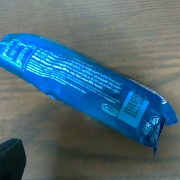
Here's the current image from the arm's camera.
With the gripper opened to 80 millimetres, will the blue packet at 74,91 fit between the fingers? Yes
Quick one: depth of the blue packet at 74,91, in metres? ~0.176 metres
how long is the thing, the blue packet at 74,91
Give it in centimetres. ~15.7 centimetres
